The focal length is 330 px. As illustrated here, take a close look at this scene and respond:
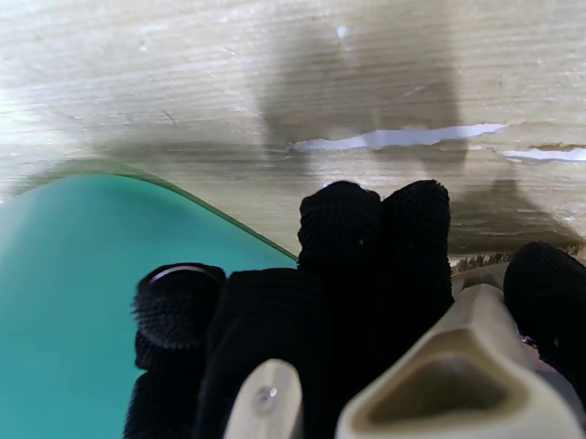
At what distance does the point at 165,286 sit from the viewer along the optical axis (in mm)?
71

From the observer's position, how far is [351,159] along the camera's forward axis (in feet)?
0.396

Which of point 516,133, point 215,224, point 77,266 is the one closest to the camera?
point 516,133

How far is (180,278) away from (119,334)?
2.91 inches

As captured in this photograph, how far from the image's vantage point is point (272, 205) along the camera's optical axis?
0.161 meters

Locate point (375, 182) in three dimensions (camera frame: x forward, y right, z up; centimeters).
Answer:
(13.2, 3.3, 1.5)

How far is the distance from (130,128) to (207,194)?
4.5 centimetres

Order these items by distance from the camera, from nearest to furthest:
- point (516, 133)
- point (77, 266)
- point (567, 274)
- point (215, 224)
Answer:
point (567, 274), point (516, 133), point (77, 266), point (215, 224)

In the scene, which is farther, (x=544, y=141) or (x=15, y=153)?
(x=15, y=153)

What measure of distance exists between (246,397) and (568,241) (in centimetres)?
17.2

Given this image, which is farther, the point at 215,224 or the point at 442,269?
the point at 215,224

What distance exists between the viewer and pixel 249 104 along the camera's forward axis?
10.5cm

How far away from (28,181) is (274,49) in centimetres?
15.3

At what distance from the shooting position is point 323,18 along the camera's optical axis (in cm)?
7.7

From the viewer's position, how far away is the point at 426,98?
0.091 m

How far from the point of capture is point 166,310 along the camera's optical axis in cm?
6.9

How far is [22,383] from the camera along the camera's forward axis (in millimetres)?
114

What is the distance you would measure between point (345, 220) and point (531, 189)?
96 millimetres

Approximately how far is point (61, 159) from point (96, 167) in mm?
14

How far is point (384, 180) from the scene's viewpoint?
0.129m

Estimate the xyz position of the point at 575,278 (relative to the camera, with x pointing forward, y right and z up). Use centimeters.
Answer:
(6.7, 6.2, -1.3)

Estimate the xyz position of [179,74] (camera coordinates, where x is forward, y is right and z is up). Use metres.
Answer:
(0.099, -0.033, 0.042)

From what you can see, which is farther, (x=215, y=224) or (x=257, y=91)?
(x=215, y=224)
